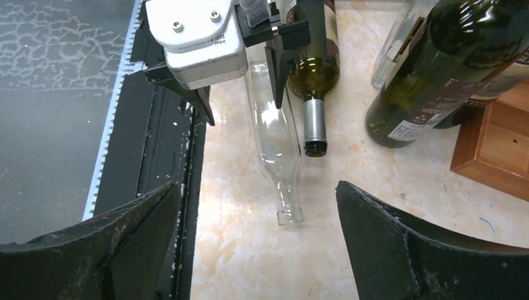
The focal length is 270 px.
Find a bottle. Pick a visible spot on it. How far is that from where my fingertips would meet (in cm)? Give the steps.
Where the fingertips would meet: at (257, 189), depth ≈ 14.9 cm
Bottle: at (471, 40), depth ≈ 19.6 cm
Ahead = object depth − fingertip depth = 19.6 − 14.9 = 4.7 cm
Right of the fingertips ≈ 15.6 cm
Down from the fingertips ≈ -10.3 cm
Straight-line distance = √(ahead² + right² + down²) = √(4.7² + 15.6² + (-10.3)²) = 19.3 cm
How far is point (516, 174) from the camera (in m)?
0.301
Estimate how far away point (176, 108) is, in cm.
40.0
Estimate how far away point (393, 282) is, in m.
0.086
